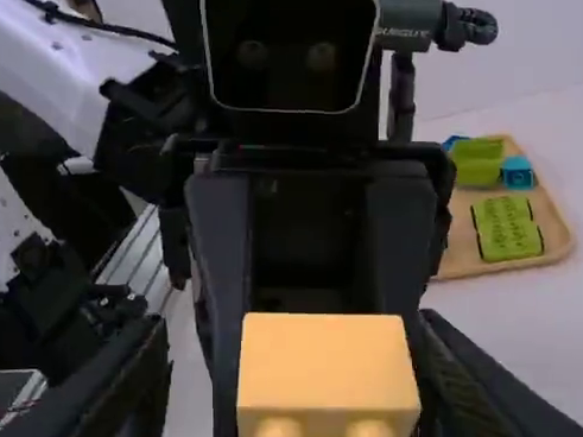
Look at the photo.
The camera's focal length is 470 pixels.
How far is the yellow block at (327,380) from the end of the gripper fingers, in cm? Just the number.
=> 1.8
